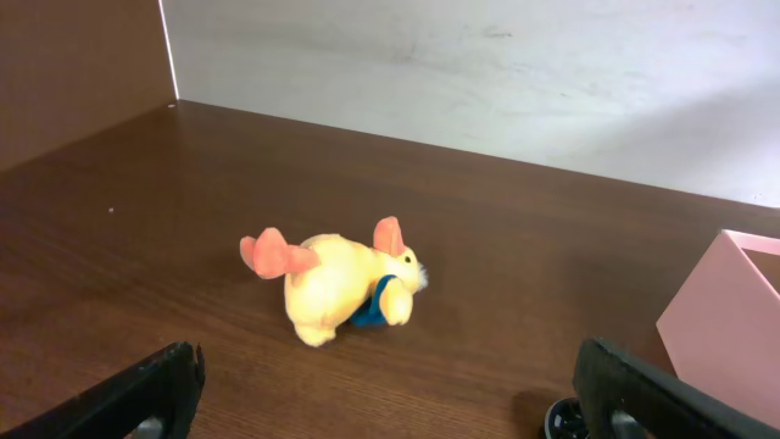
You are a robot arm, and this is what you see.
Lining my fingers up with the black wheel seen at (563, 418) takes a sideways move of 10.3 cm to the right.
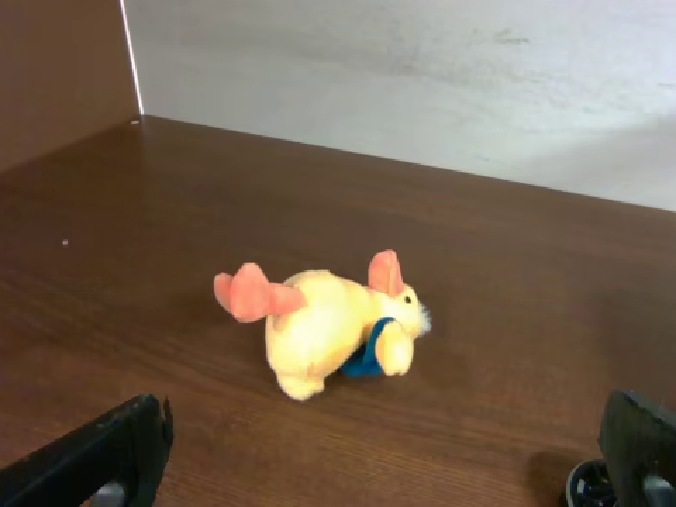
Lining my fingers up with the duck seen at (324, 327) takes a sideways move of 3.8 cm to the left.
